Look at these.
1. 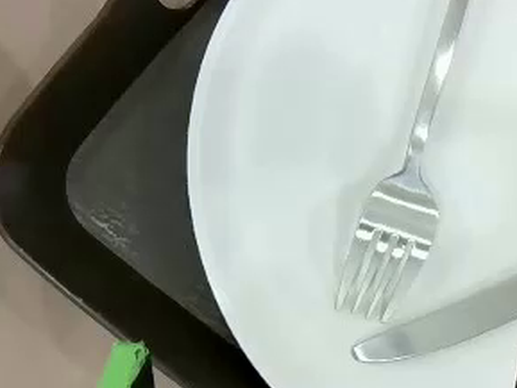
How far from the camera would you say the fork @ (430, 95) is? ~23.4 cm
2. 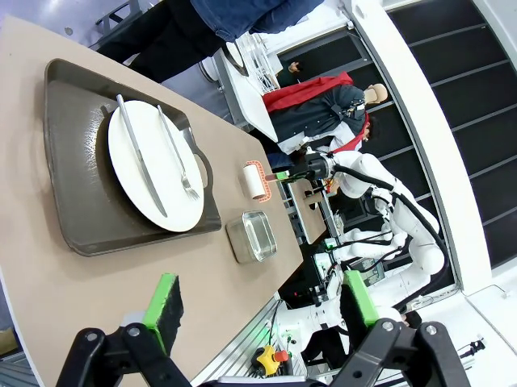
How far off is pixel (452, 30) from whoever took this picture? ~374.7 cm
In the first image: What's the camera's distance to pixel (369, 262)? ~22.8 cm
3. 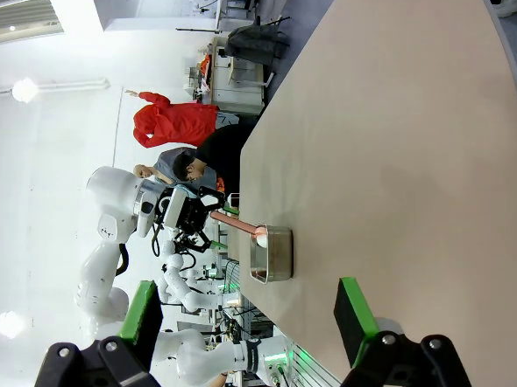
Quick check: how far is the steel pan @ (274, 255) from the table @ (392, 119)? ~36.8 cm
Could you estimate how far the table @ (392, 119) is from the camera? ~33.0 cm
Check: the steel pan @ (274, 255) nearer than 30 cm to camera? Nope
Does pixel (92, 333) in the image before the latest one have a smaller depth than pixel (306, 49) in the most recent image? Yep
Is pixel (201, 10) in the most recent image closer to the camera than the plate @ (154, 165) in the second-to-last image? Nope
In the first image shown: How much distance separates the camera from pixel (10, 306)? ~23.6 cm
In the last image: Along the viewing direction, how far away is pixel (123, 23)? ~346.5 cm
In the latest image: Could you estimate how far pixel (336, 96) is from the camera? ~46.9 cm
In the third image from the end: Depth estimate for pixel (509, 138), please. ~23.9 cm
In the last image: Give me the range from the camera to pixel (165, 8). ~372.6 cm
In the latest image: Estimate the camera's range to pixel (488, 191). ~20.2 cm
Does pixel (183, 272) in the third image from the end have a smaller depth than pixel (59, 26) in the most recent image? Yep
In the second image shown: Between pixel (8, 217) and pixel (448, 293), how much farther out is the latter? ~373.9 cm
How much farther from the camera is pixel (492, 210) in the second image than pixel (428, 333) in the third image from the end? 338.1 cm
